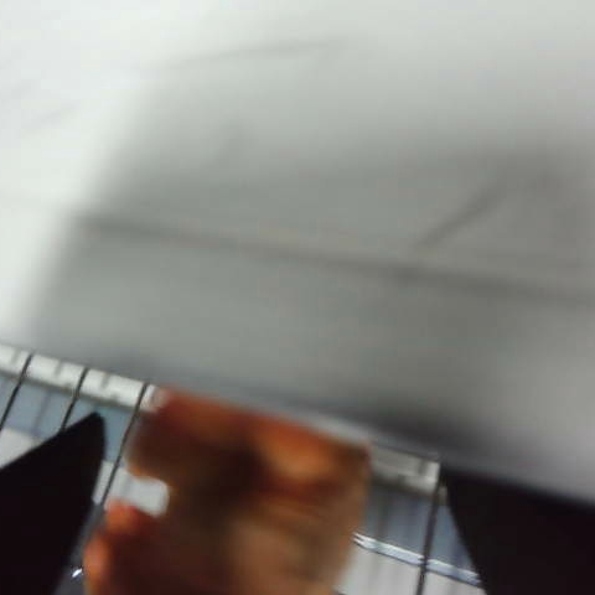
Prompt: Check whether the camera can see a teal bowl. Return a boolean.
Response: false

